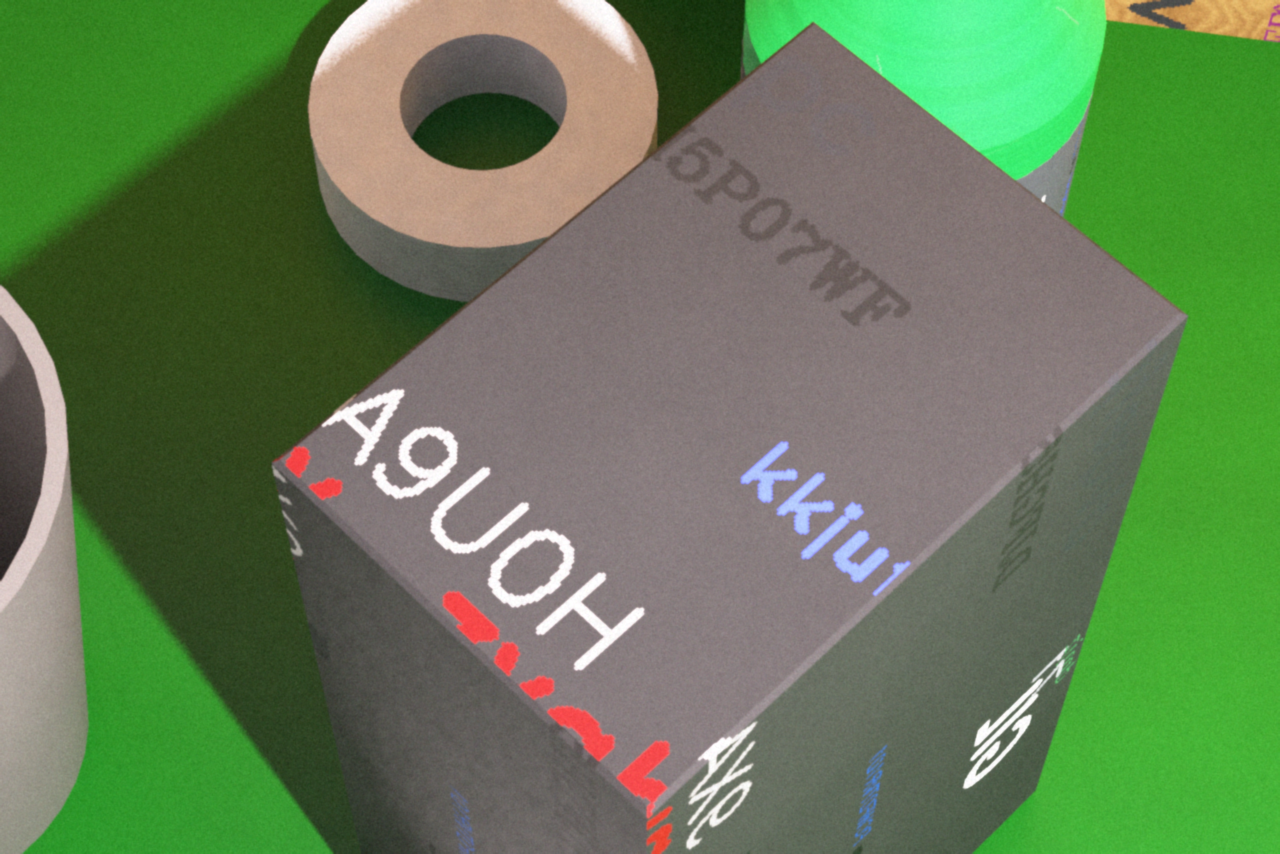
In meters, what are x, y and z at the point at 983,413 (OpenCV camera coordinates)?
(0.042, -0.002, 0.349)

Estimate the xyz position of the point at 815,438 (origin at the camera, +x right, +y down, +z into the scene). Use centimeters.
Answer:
(2.1, 0.1, 34.7)

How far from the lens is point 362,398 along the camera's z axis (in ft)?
1.148

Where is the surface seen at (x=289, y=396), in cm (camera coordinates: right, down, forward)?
(-6.6, -0.6, 53.2)

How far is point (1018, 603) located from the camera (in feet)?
1.282

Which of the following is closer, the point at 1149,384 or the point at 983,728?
the point at 1149,384

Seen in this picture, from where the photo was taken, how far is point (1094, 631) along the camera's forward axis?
0.509 meters

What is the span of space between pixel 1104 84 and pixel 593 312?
0.240 meters

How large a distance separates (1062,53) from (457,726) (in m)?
0.162

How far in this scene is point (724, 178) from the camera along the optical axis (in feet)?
1.201

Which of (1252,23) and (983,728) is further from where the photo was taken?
(1252,23)

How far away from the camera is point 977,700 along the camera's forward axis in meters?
0.411

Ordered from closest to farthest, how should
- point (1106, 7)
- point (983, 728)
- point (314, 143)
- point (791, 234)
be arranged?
point (791, 234), point (983, 728), point (314, 143), point (1106, 7)

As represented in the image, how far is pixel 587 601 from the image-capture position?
336 millimetres

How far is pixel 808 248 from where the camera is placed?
1.184 ft

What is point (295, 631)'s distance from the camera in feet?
1.668

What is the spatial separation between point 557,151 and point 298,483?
0.203m

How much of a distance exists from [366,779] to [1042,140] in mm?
149

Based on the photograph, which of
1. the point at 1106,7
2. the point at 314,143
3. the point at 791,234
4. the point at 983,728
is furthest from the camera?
the point at 1106,7

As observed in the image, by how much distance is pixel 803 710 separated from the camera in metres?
0.343

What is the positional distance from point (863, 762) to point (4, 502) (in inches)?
6.60

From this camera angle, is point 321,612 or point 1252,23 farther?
point 1252,23

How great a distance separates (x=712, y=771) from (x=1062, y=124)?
0.552 ft
